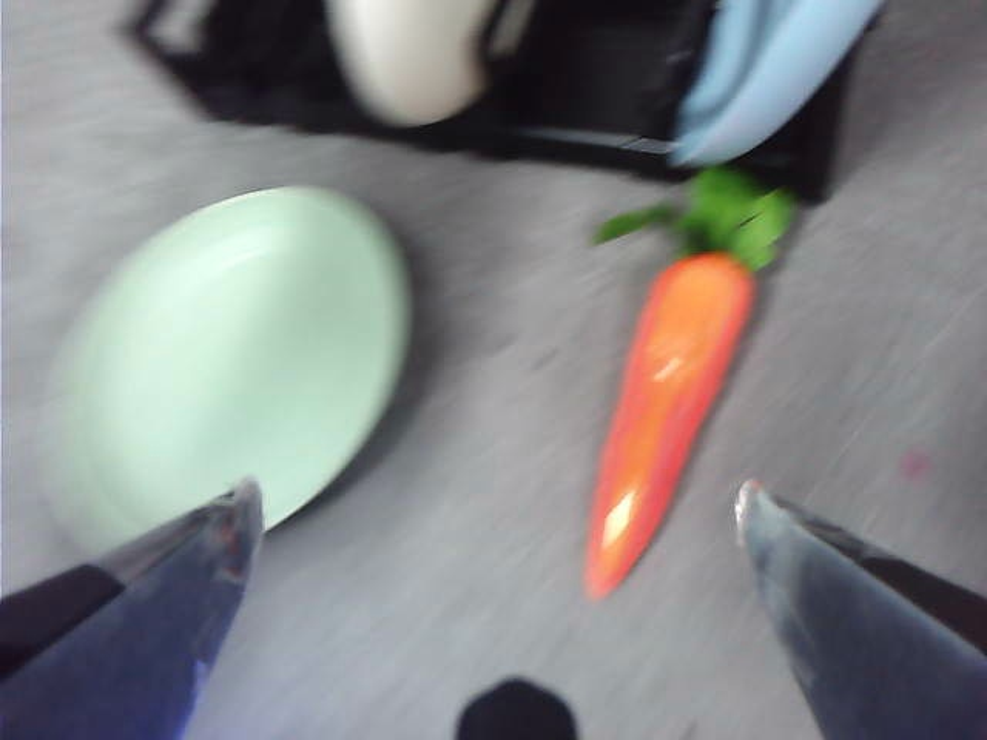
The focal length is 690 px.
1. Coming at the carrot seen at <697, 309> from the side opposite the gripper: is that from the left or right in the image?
right
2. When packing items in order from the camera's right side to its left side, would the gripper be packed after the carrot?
yes
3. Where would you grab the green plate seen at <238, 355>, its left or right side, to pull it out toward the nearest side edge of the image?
left
